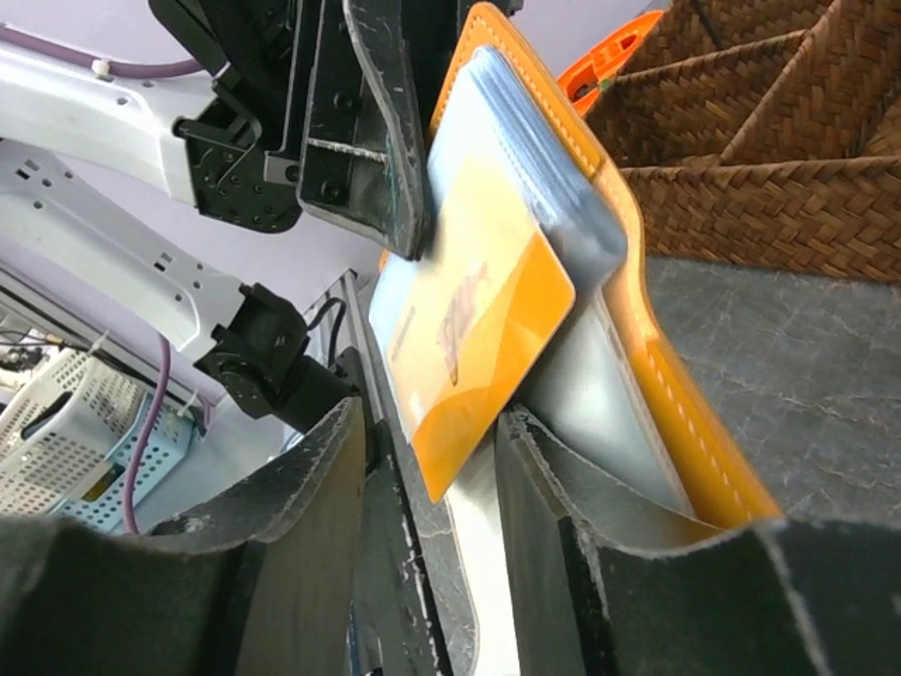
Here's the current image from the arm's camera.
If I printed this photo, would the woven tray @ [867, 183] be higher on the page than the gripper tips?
Yes.
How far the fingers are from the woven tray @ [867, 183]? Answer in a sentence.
I estimate 21.2cm.
